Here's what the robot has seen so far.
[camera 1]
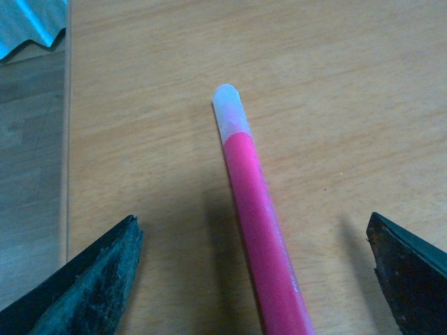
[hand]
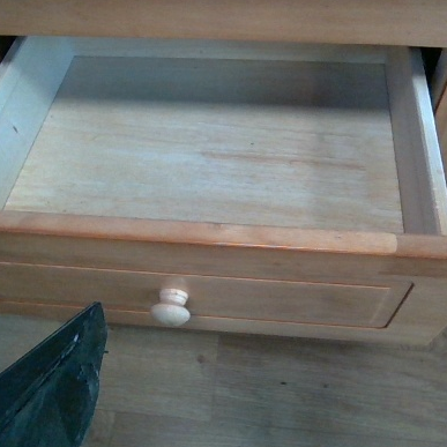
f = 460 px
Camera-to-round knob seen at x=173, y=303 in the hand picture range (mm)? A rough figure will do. 289 millimetres
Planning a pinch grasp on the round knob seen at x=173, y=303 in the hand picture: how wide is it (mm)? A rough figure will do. 21 millimetres
